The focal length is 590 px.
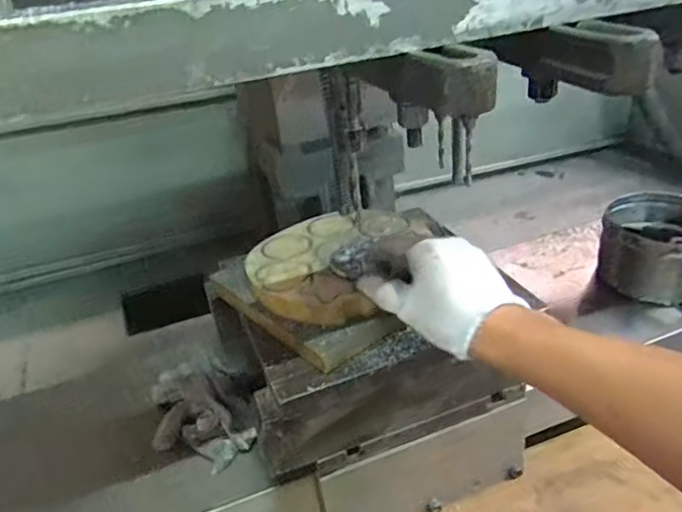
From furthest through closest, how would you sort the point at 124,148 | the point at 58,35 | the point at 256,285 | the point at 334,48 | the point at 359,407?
the point at 124,148
the point at 256,285
the point at 359,407
the point at 334,48
the point at 58,35

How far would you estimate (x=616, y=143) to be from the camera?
1.449 m

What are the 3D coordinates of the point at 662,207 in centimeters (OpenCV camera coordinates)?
(41.6, -6.3, 74.8)

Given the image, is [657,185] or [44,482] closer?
[44,482]

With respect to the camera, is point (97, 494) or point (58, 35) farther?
point (97, 494)

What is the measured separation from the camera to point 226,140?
1.115 meters

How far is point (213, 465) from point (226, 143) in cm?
71.3

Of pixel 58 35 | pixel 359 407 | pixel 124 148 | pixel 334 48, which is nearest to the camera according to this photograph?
pixel 58 35

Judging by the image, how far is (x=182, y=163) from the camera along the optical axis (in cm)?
113.5

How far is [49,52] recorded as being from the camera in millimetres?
250

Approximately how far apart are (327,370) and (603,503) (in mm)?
326

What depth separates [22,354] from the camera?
95.1 centimetres

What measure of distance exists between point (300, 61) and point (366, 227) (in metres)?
0.324

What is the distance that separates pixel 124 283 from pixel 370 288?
79.5 centimetres

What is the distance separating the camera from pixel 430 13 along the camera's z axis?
1.009 ft

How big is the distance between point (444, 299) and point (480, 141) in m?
1.094

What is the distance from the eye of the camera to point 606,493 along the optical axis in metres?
0.572

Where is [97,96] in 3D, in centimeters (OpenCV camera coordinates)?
(-10.7, -7.0, 26.4)

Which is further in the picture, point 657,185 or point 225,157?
point 657,185

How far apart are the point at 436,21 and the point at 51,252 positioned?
1.024 metres

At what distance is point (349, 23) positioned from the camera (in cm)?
29.3

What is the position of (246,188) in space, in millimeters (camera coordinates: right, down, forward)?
(-181, -131, 1146)

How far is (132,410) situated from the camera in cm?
60.4
